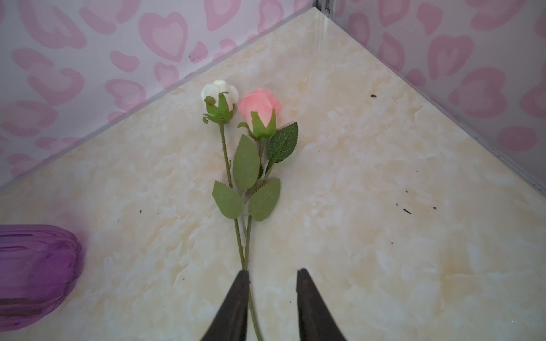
Prompt: For this image, determine the depth of the pink rose at x=258, y=104. In meters, please.
Response: 0.238 metres.

Prompt: How wide is the pink rose at x=258, y=104 from the gripper's point of view in meters?
Response: 0.050 metres.

